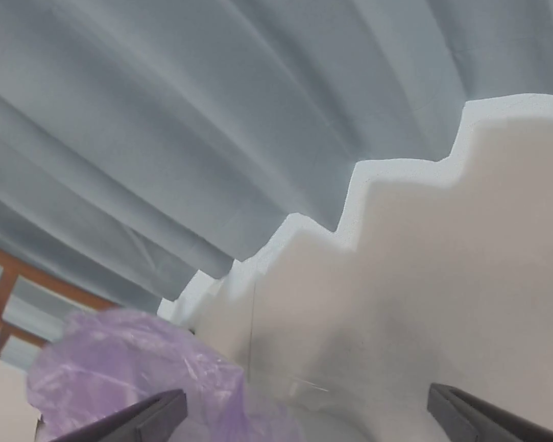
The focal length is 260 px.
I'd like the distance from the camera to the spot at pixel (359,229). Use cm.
39.0 cm
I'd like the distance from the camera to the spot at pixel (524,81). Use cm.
25.0 cm
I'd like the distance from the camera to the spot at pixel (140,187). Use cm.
39.4 cm
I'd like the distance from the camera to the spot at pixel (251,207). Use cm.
46.3 cm
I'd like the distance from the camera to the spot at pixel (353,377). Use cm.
25.6 cm
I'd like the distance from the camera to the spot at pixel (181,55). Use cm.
25.2 cm
